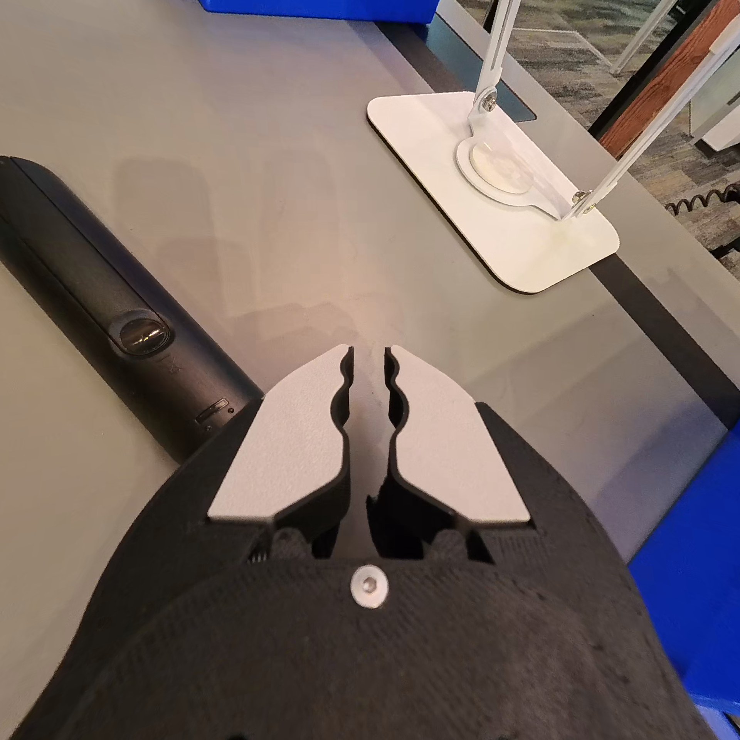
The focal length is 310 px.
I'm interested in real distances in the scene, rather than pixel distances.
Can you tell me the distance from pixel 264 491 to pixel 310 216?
194 millimetres

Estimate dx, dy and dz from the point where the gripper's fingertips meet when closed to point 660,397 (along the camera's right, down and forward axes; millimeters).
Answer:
(210, 29, 81)

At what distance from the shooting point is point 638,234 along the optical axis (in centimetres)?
30.7

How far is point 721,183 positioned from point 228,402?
3.87 m

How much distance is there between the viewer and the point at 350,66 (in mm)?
297

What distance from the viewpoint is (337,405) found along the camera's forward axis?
0.318 feet

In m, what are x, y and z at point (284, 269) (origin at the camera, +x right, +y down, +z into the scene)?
(-0.052, -0.061, 0.188)

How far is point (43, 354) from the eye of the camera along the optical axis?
138 millimetres

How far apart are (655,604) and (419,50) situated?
509 mm

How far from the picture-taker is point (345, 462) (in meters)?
0.07

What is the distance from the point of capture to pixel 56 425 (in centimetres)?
12.9

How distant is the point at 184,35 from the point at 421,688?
1.344 ft

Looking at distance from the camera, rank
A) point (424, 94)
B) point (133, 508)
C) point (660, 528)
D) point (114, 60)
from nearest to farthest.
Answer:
point (133, 508), point (660, 528), point (114, 60), point (424, 94)

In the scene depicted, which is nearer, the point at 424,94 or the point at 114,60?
the point at 114,60

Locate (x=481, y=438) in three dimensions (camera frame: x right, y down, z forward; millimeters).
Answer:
(30, 18, 83)

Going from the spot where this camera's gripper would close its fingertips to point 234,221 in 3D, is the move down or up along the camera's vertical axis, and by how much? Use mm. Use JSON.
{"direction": "up", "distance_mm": 84}

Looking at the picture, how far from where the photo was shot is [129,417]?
5.39 inches

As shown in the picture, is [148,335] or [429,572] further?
[148,335]

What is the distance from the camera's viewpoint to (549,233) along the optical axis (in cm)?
26.4

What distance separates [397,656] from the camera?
4.2 centimetres

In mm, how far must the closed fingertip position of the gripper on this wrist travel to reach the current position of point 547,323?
156

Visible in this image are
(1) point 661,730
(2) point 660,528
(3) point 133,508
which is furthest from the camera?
(2) point 660,528

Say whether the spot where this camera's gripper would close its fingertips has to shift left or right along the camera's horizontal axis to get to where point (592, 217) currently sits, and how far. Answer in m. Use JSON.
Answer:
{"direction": "right", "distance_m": 0.209}

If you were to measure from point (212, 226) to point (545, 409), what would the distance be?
0.768ft

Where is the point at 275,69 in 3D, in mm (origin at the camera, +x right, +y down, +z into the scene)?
(-80, -257, 265)

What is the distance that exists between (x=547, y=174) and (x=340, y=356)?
0.32 m
